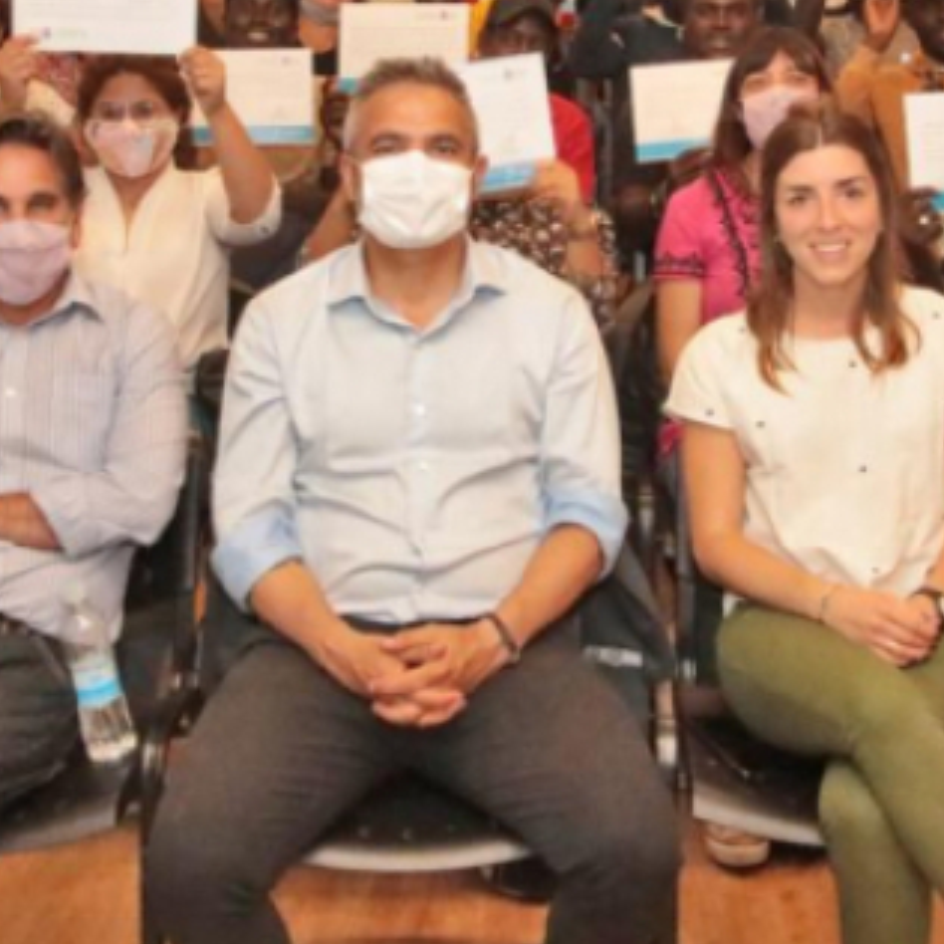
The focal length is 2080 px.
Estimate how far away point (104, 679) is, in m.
3.164
